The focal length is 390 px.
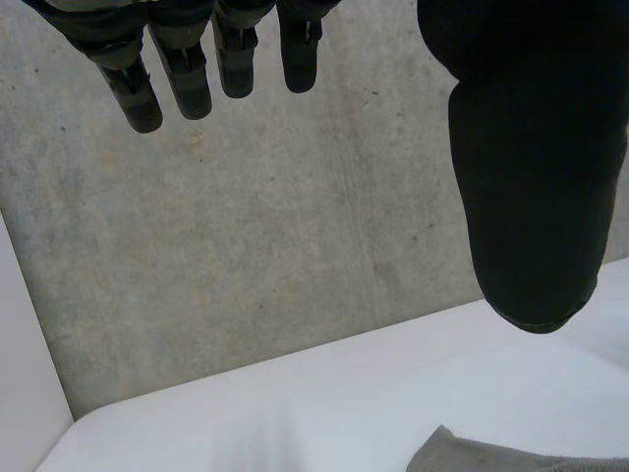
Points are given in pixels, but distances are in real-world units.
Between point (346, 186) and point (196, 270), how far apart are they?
30.5 cm

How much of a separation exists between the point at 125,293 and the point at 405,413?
0.491m

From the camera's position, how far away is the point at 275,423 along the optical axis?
0.517m

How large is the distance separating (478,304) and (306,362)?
1.151ft

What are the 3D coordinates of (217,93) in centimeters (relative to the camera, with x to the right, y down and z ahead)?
(-16.3, -24.3, 64.2)

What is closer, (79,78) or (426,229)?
(79,78)

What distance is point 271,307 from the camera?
0.701 metres

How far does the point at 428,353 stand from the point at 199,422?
360 mm

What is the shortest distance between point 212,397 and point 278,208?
1.085 feet

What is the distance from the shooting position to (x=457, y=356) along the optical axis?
1.896ft

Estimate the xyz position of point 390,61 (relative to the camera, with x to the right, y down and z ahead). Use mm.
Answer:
(133, -315, 681)

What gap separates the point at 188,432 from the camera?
21.22 inches

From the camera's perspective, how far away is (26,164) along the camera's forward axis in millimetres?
612

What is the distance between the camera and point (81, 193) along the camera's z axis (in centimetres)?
63.0

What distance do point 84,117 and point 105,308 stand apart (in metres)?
0.318

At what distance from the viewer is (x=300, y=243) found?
696 millimetres

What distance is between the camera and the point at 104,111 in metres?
0.620

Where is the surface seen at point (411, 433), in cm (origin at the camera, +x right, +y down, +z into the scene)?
(11.0, 22.2, 44.0)

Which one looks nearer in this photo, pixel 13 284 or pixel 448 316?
pixel 13 284

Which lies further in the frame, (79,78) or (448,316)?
(448,316)

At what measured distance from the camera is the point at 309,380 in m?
0.605
